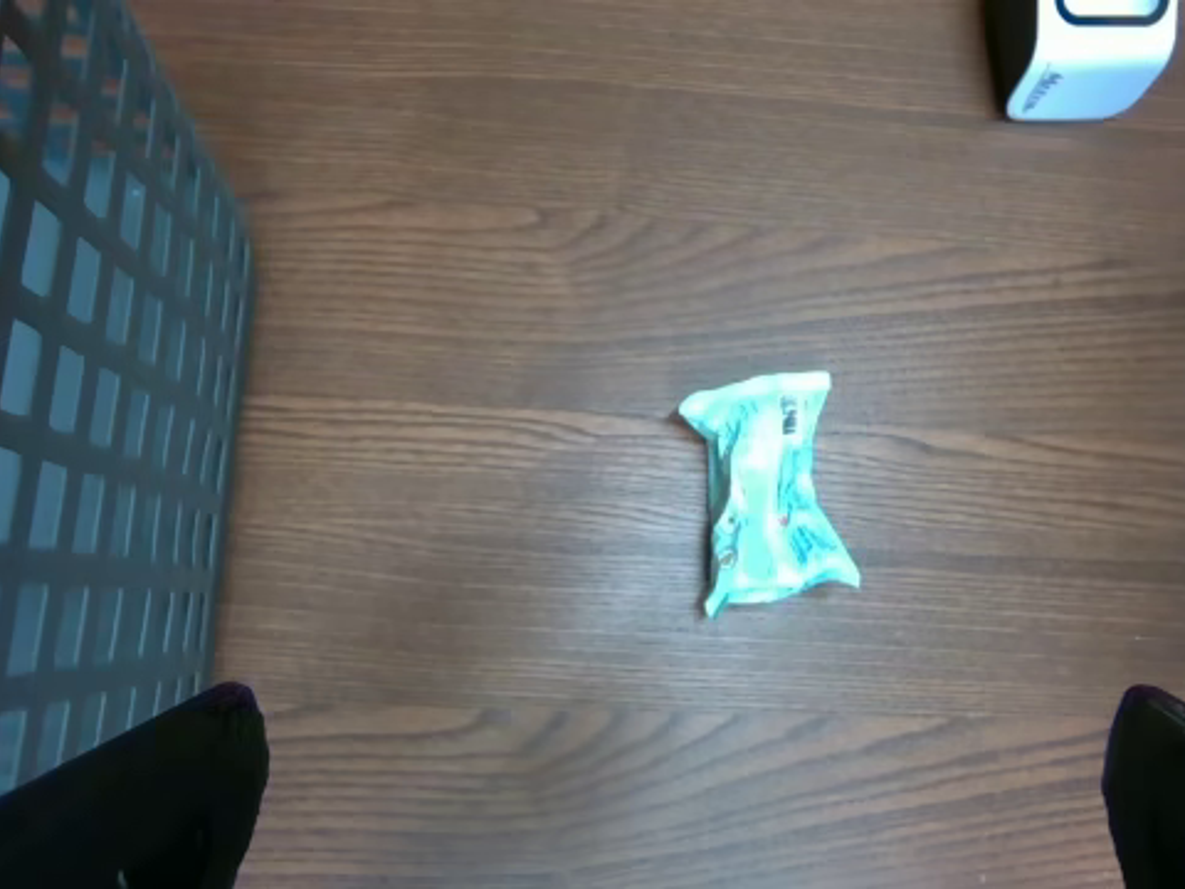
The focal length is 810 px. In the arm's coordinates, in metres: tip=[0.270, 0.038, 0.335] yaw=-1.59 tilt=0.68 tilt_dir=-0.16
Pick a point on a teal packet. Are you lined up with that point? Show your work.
Teal packet: at (781, 554)
Where the gripper would land if lowered straight down: (598, 649)
Error right in the picture: about 0.094 m
Error up in the picture: about 0.050 m
Picture right, in the arm's axes = (cos(yaw), sin(yaw)) = (cos(-1.59), sin(-1.59)) = (-0.019, -1.000)
Picture up, in the arm's axes = (-sin(yaw), cos(yaw)) = (1.000, -0.019)
Move = error right * picture right + error up * picture up = 0.094 * (-0.019, -1.000) + 0.050 * (1.000, -0.019) = (0.048, -0.095) m
Goal = tip + move = (0.270, 0.038) + (0.048, -0.095) = (0.318, -0.057) m
Distance to move = sqrt(0.048^2 + (-0.095)^2) = 0.106 m
Lined up (within 0.02 m)? 0.106 >= 0.02, so no
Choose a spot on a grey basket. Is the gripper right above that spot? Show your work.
Grey basket: at (62, 230)
Where the gripper would land if lowered straight down: (598, 649)
Error right in the picture: about -0.172 m
Error up in the picture: about 0.128 m
Picture right, in the arm's axes = (cos(yaw), sin(yaw)) = (cos(-1.59), sin(-1.59)) = (-0.019, -1.000)
Picture up, in the arm's axes = (-sin(yaw), cos(yaw)) = (1.000, -0.019)
Move = error right * picture right + error up * picture up = -0.172 * (-0.019, -1.000) + 0.128 * (1.000, -0.019) = (0.131, 0.170) m
Goal = tip + move = (0.270, 0.038) + (0.131, 0.170) = (0.401, 0.208) m
Distance to move = sqrt(0.131^2 + 0.170^2) = 0.215 m
Lined up (within 0.02 m)? 0.215 >= 0.02, so no
